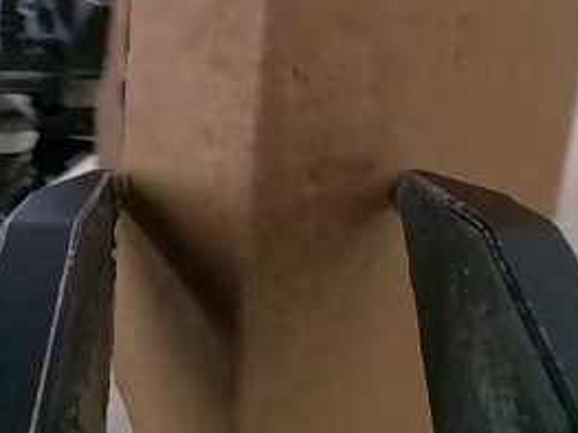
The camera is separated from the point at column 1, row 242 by 7.3 cm.
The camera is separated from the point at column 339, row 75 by 9.1 cm.
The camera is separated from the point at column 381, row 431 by 11.7 cm.
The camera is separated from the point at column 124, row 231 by 10.8 cm.
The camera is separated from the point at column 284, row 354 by 9.8 cm.
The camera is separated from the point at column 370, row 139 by 9.7 cm.
